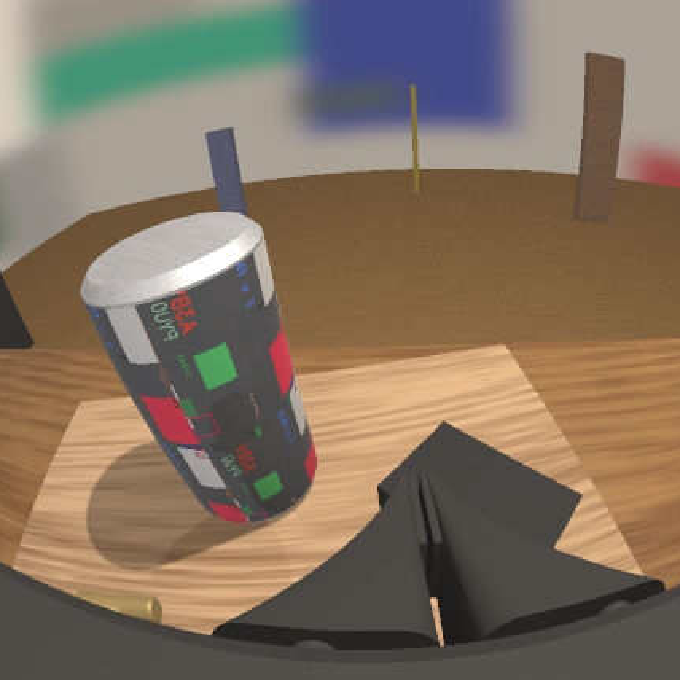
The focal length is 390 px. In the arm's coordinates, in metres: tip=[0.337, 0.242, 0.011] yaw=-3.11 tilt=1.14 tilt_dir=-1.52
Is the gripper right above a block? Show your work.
Block: at (491, 484)
Where the gripper would land, going straight down: (413, 580)
Error right in the picture ≈ 0.031 m
Error up in the picture ≈ 0.024 m
Picture right, in the arm's axes = (cos(yaw), sin(yaw)) = (cos(-3.11), sin(-3.11)) = (-1.000, -0.032)
Picture up, in the arm's axes = (-sin(yaw), cos(yaw)) = (0.032, -1.000)
Move = error right × picture right + error up × picture up = 0.031 × (-1.000, -0.032) + 0.024 × (0.032, -1.000) = (-0.030, -0.025) m
New position = tip + move = (0.337, 0.242) + (-0.030, -0.025) = (0.307, 0.217) m
Distance to move = √((-0.030)² + (-0.025)²) = 0.039 m
Lined up (within 0.02 m)? 0.039 ≥ 0.02, so no
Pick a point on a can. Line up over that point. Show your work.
Can: at (207, 360)
Where the gripper would land, going straight down: (413, 580)
Error right in the picture ≈ -0.057 m
Error up in the picture ≈ 0.031 m
Picture right, in the arm's axes = (cos(yaw), sin(yaw)) = (cos(-3.11), sin(-3.11)) = (-1.000, -0.032)
Picture up, in the arm's axes = (-sin(yaw), cos(yaw)) = (0.032, -1.000)
Move = error right × picture right + error up × picture up = -0.057 × (-1.000, -0.032) + 0.031 × (0.032, -1.000) = (0.058, -0.029) m
New position = tip + move = (0.337, 0.242) + (0.058, -0.029) = (0.395, 0.213) m
Distance to move = √(0.058² + (-0.029)²) = 0.065 m
Already lined up (within 0.02 m)? 0.065 ≥ 0.02, so no
